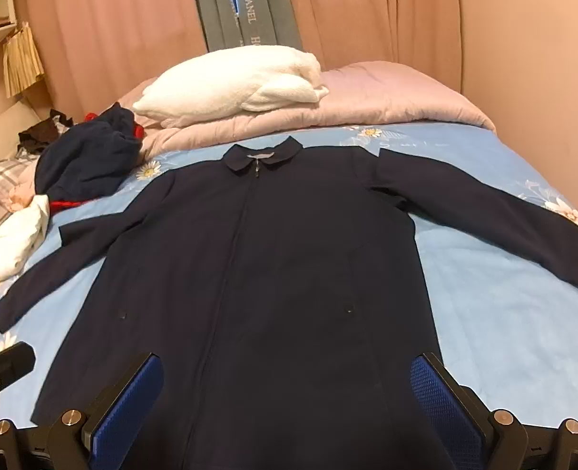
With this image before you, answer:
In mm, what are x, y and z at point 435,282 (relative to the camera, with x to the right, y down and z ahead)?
(174, 53, 318)

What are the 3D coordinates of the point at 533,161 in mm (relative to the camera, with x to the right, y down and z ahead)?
(967, -326, 858)

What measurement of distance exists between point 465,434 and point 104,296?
46.7 cm

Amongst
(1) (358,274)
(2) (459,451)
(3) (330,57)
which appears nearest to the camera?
(2) (459,451)

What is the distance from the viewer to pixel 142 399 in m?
0.084

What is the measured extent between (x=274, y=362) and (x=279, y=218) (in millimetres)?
232

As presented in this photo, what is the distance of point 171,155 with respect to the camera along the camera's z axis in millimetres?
750

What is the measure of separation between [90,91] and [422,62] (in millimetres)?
1752

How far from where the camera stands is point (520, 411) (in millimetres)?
177

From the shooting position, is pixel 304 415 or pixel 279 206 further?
pixel 279 206

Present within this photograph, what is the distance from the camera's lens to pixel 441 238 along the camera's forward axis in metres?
0.371

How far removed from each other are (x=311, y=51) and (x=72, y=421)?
1.520 metres

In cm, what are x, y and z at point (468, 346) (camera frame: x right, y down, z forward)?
(18.4, 10.9, 24.6)

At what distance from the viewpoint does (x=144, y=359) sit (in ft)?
0.308

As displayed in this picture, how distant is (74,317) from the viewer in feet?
1.208

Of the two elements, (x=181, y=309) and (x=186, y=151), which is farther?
(x=186, y=151)

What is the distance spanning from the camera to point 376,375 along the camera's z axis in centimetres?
24.1

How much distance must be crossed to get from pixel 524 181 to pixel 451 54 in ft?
3.750

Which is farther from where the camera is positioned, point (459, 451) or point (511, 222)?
point (511, 222)

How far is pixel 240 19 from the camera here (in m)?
1.121

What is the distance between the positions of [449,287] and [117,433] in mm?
344

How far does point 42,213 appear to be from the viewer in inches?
23.89

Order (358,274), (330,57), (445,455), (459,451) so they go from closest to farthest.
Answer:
(459,451) < (445,455) < (358,274) < (330,57)
